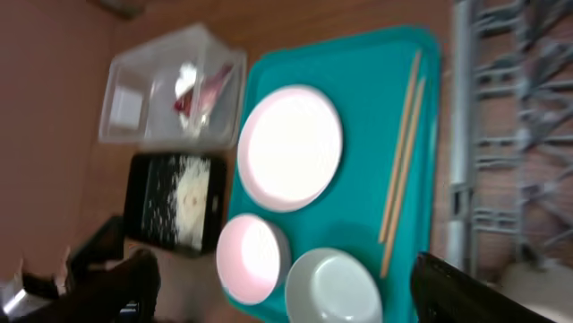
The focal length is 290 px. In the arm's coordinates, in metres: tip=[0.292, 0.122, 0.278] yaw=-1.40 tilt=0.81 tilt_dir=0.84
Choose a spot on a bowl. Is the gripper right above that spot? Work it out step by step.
Bowl: pixel (336, 287)
Spot straight below the gripper: (421, 228)
Error right in the image ≈ -0.105 m
Error up in the image ≈ -0.076 m
Image right, in the arm's axes = (cos(yaw), sin(yaw)) = (cos(-1.40), sin(-1.40)) = (0.170, -0.985)
Image up, in the arm's axes = (-sin(yaw), cos(yaw)) = (0.985, 0.170)
Move = error right · image right + error up · image up = -0.105 · (0.170, -0.985) + (-0.076) · (0.985, 0.170) = (-0.093, 0.091) m
Target = tip + move = (0.292, 0.122) + (-0.093, 0.091) = (0.199, 0.213) m
Distance to move = √((-0.093)² + 0.091²) = 0.130 m
Lined up (within 0.02 m)? 0.130 ≥ 0.02, so no
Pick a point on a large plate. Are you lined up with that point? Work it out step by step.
Large plate: pixel (291, 148)
Spot straight below the gripper: (421, 228)
Error right in the image ≈ -0.173 m
Error up in the image ≈ 0.113 m
Image right, in the arm's axes = (cos(yaw), sin(yaw)) = (cos(-1.40), sin(-1.40)) = (0.170, -0.985)
Image up, in the arm's axes = (-sin(yaw), cos(yaw)) = (0.985, 0.170)
Move = error right · image right + error up · image up = -0.173 · (0.170, -0.985) + 0.113 · (0.985, 0.170) = (0.082, 0.190) m
Target = tip + move = (0.292, 0.122) + (0.082, 0.190) = (0.374, 0.312) m
Distance to move = √(0.082² + 0.190²) = 0.207 m
Lined up (within 0.02 m)? 0.207 ≥ 0.02, so no
